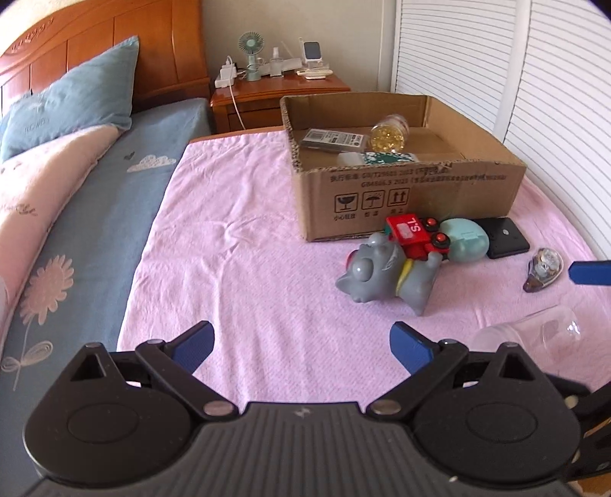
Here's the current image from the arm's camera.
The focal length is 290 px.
checking depth order, the point at (61,241) or the point at (75,200) nearer the camera? Closer: the point at (61,241)
Depth of the point at (113,302) from the viewer in m? 0.320m from the camera.
how far between the point at (438,106) and the point at (361,40)
(in m) That's roughly 0.988m.
How far away from the viewer does the point at (331,27) sit in m? The point at (331,27) sits about 0.954m away.
